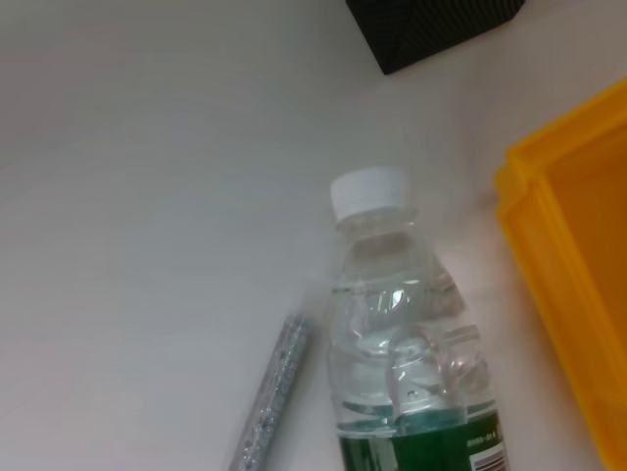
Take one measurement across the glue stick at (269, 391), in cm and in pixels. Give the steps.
Physical size ≈ 1.3 cm
Opposite edges: (259, 388), (288, 399)
Size in pixels = sqrt((288 - 259)^2 + (399 - 388)^2) = 31 px
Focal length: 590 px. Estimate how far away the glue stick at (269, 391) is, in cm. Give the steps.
Distance from the camera = focal length * physical size / size in pixels = 590 * 1.3 / 31 = 24.7 cm
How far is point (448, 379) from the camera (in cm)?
21.2
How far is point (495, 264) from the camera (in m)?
0.27
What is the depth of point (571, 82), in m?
0.29
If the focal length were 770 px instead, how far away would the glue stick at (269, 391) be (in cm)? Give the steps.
Distance from the camera = focal length * physical size / size in pixels = 770 * 1.3 / 31 = 32.3 cm
